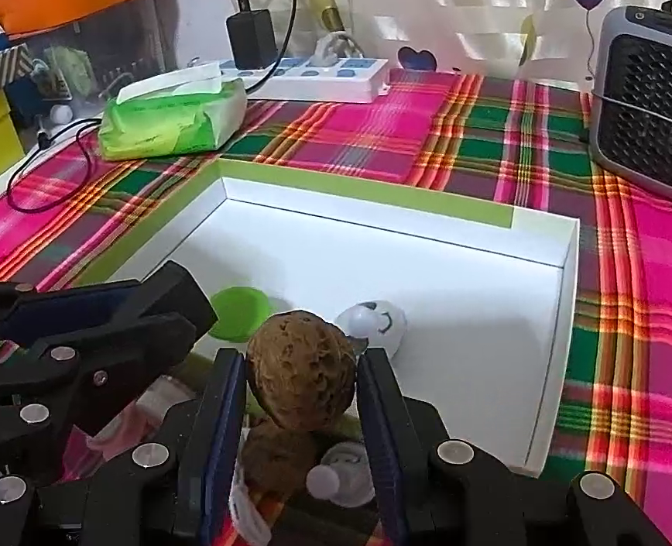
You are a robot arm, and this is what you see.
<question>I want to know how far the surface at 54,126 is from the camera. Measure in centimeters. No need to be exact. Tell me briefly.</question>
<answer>The surface at 54,126 has a depth from the camera of 54 cm.</answer>
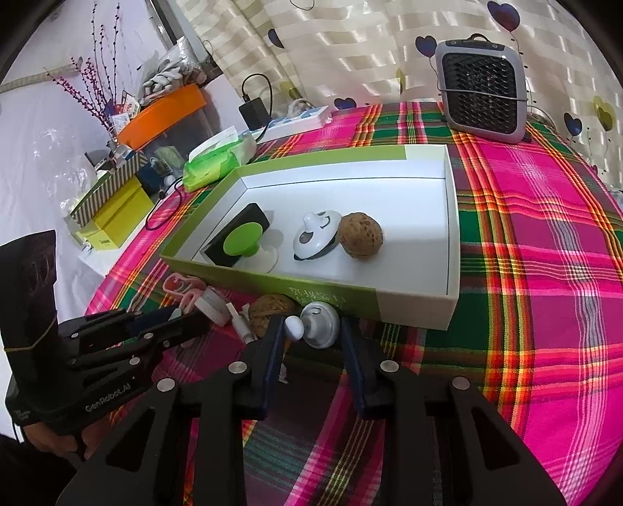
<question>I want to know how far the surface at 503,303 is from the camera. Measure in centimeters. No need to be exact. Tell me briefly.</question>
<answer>The surface at 503,303 has a depth from the camera of 10 cm.</answer>
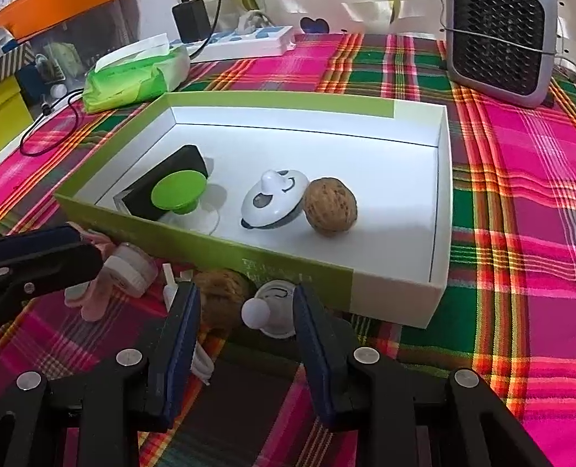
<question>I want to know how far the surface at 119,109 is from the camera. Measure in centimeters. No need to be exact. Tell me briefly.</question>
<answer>The surface at 119,109 has a depth from the camera of 37 cm.</answer>
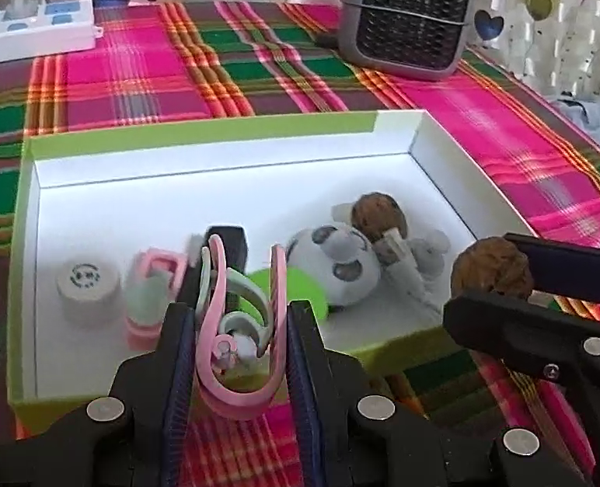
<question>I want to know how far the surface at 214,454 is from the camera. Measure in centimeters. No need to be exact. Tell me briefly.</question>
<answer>The surface at 214,454 has a depth from the camera of 16 cm.</answer>
